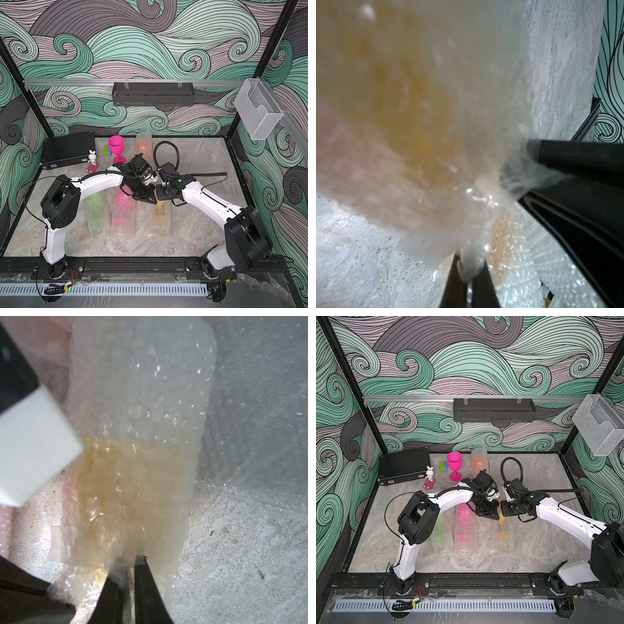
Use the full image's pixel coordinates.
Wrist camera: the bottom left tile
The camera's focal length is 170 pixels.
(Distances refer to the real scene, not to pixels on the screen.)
(1) Can you estimate how far the spot at pixel 208,591 is from the spot at pixel 215,402?
Solution: ~7.1 inches.
(2) Tell me if the spot at pixel 227,419 is nearer to the camera than 10 inches. Answer yes or no.
Solution: Yes.
(3) From the spot at pixel 213,438, how far is the spot at pixel 300,587?
Solution: ~6.3 inches.
(4) At what distance from the camera does the spot at pixel 215,402 appear?
Solution: ~7.2 inches.
